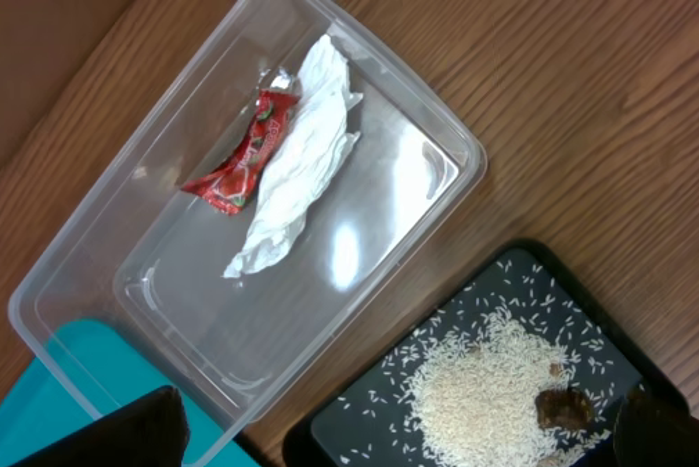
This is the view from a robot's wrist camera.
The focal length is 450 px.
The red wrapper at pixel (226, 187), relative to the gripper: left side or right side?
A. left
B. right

A

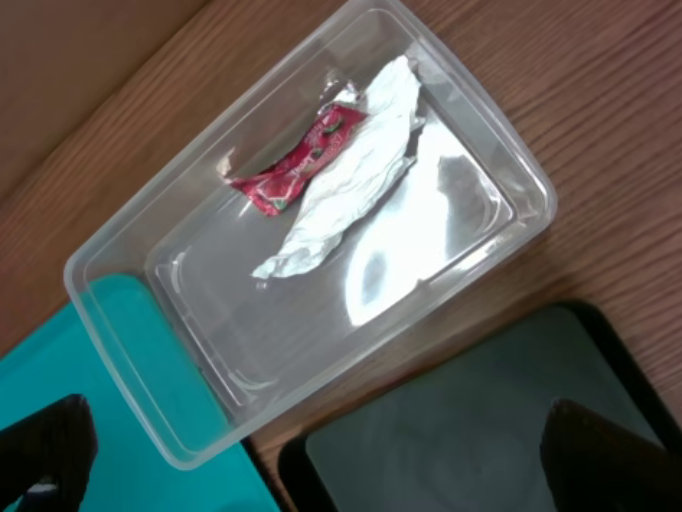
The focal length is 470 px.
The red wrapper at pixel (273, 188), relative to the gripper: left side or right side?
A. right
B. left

B

